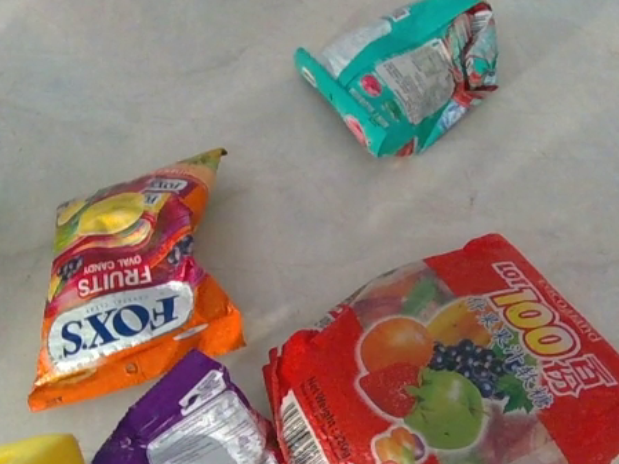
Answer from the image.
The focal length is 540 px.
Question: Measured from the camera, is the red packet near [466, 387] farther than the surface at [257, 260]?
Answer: No.

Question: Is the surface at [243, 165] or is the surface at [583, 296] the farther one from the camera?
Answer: The surface at [243, 165].

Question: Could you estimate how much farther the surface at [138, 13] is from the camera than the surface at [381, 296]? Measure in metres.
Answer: 0.230 metres.

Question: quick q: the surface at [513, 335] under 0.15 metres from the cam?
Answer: No.

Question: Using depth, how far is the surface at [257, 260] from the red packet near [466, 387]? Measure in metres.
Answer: 0.175 metres.

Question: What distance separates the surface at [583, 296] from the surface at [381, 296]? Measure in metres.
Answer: 0.130 metres.

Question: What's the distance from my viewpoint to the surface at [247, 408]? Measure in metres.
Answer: 0.280 metres.

